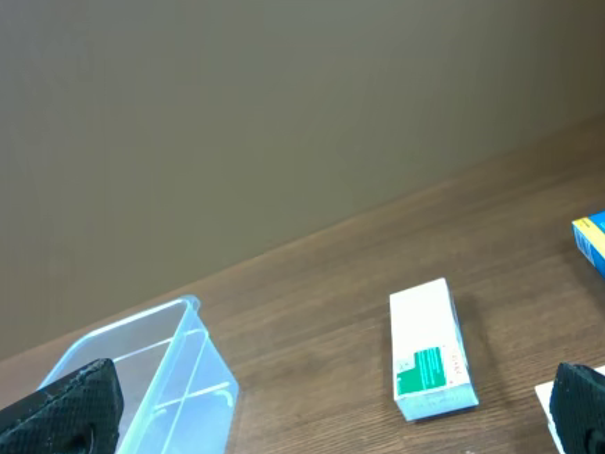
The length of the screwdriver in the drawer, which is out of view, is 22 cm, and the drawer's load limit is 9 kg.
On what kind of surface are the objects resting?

A brown wood-grain surface

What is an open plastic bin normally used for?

It is normally used for holding and storing items.

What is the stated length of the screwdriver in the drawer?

The stated length of the screwdriver is 22 cm.

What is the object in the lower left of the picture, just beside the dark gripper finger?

A translucent plastic container

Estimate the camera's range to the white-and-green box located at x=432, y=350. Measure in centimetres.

31.5 cm

